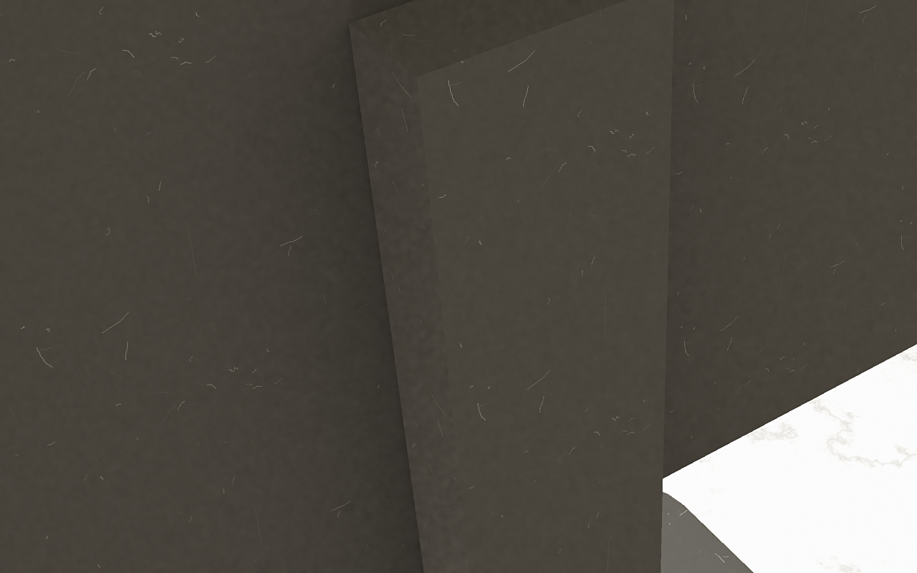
**Question:** Estimate the real-world distance between pixel x=542, y=243 and pixel x=477, y=53. In centimetres, please.
**Answer:** 4.7

**Question:** Estimate the real-world distance between pixel x=872, y=284 and pixel x=779, y=218. In centimetres, please.
**Answer:** 5.4

**Question:** Estimate the real-world distance between pixel x=641, y=493 and pixel x=906, y=283. In centimetres, please.
**Answer:** 11.8

